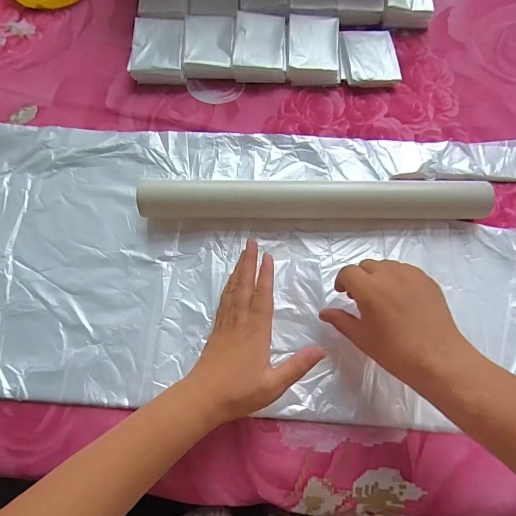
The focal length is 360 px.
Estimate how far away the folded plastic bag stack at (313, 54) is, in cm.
46.1
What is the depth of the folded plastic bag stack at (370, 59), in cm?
46.0
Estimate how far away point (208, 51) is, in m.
0.456
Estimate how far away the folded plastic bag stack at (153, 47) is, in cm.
46.7
